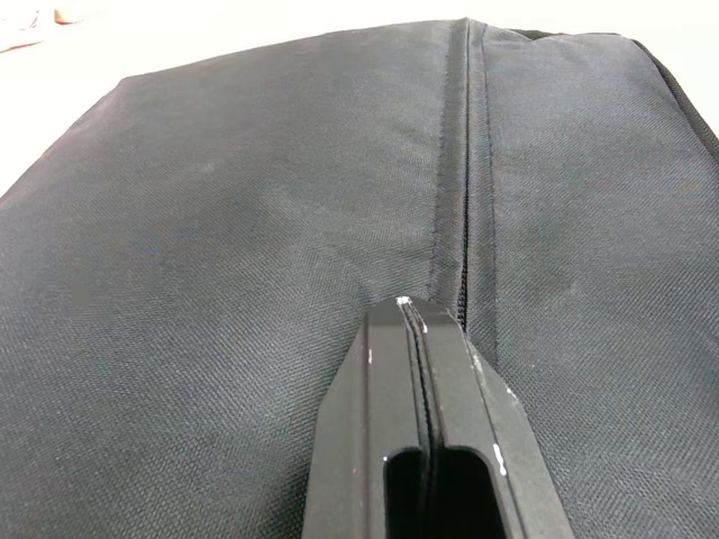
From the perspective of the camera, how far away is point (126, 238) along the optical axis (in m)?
0.118

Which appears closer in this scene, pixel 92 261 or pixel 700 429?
pixel 700 429

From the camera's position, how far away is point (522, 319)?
0.311ft

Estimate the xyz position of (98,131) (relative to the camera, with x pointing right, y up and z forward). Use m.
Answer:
(-0.105, 0.055, 0.176)

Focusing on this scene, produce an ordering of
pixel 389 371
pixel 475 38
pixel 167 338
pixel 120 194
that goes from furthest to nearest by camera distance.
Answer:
pixel 475 38 → pixel 120 194 → pixel 167 338 → pixel 389 371

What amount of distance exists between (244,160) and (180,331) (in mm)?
64

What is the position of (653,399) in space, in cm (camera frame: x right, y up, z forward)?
(5.5, -2.5, 8.2)

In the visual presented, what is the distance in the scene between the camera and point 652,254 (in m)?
0.104

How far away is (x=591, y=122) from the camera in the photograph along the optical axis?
14.4 cm

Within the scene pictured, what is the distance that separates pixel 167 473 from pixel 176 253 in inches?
2.12

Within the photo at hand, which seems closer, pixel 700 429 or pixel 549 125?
pixel 700 429

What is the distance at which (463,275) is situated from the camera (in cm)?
10.4

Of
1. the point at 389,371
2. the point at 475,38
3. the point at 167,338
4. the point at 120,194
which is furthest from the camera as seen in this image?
the point at 475,38

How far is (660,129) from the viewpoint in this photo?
139mm

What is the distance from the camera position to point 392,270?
0.106 m

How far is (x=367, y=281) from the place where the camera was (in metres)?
0.104

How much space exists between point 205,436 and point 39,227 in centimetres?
9.7

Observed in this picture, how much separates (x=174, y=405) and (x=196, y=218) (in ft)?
0.177

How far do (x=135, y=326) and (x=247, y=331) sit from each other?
26mm

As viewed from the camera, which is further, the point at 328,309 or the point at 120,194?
the point at 120,194

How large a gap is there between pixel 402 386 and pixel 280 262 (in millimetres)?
52

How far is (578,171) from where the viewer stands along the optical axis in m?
0.125

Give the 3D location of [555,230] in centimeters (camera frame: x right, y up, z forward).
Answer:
(4.9, 0.9, 11.0)
